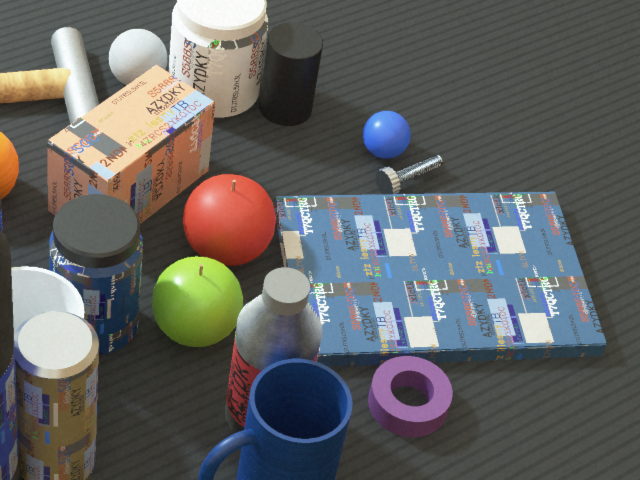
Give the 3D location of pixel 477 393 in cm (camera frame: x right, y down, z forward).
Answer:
(11.6, 11.3, 109.6)

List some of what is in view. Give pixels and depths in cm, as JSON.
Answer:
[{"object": "can", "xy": [56, 396], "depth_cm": 91.1}, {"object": "ball", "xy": [136, 54], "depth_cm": 123.4}]

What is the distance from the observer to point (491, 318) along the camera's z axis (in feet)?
3.70

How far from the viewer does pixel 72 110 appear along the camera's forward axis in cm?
121.2

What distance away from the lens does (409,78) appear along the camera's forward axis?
4.347 ft

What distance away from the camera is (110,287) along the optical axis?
3.334 ft

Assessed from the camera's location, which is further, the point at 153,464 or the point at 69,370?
the point at 153,464

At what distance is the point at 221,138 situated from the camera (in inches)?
48.92

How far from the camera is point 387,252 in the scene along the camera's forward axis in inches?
45.64

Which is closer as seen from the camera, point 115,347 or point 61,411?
point 61,411

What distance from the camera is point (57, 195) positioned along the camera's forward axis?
1.14m

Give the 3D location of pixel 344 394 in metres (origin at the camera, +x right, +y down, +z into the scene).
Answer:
(0.016, 0.099, 0.954)

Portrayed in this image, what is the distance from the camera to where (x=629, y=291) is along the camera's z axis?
1.19 m

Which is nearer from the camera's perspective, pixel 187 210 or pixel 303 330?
pixel 303 330

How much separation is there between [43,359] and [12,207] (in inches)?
11.30

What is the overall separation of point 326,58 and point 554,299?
1.073ft

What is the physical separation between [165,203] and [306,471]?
316 mm

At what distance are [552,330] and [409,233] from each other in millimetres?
138
